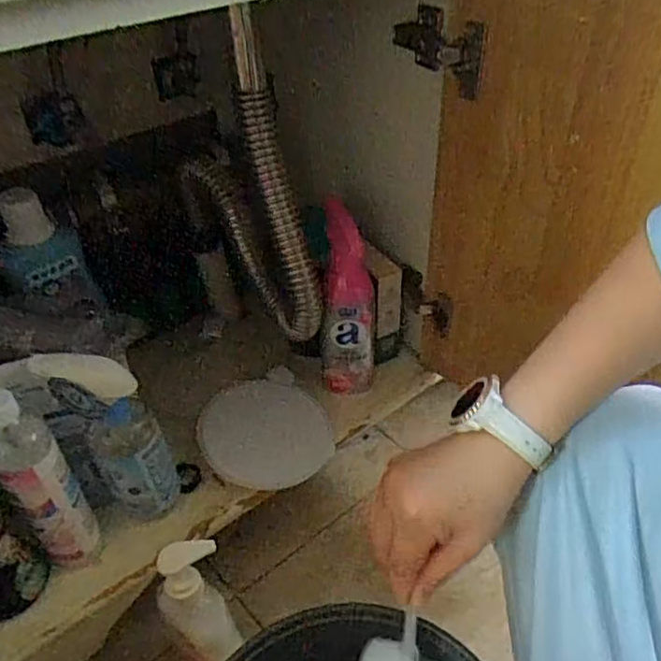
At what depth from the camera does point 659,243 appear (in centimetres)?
36.0

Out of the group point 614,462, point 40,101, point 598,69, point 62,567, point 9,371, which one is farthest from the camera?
point 40,101

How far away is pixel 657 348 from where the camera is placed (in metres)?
0.365

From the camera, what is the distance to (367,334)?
709 millimetres

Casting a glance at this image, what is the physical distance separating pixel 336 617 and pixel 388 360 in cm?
40.5

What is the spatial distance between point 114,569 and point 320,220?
414 millimetres

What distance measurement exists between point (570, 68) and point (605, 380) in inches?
10.21

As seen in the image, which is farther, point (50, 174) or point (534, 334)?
point (50, 174)

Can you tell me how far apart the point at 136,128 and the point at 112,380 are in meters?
0.317

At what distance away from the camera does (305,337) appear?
0.690 m

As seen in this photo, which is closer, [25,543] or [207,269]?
[25,543]

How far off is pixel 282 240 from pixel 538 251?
25.1cm

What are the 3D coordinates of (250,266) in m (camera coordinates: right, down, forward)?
(-0.092, -0.072, 0.734)

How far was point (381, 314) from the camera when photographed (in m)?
0.740

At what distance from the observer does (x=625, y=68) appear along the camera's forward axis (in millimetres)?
457

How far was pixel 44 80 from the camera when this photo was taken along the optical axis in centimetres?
66.7

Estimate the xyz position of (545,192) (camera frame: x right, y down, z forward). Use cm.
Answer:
(19.2, -12.3, 55.8)

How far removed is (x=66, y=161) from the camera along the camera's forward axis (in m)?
0.718

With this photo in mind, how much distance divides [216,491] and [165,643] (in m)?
0.177

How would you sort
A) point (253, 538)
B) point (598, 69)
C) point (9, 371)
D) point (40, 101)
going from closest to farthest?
point (598, 69), point (9, 371), point (40, 101), point (253, 538)

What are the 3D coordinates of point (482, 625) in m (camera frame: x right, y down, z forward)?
(0.173, 0.335, 0.679)

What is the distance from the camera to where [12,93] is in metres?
0.666

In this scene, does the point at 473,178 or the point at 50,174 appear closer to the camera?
the point at 473,178
